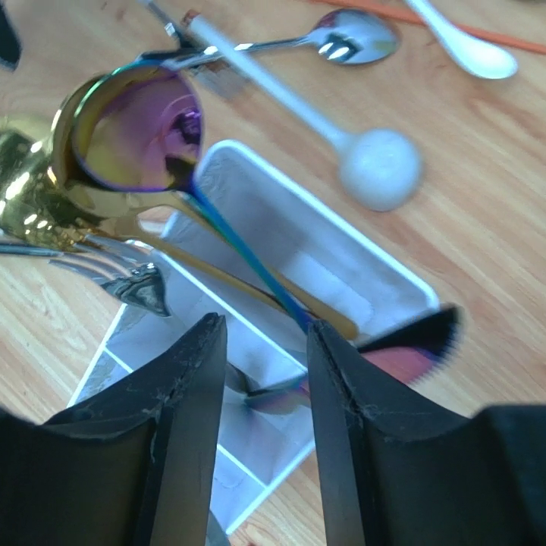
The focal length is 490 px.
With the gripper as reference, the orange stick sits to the right.
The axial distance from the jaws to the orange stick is 217 millimeters.
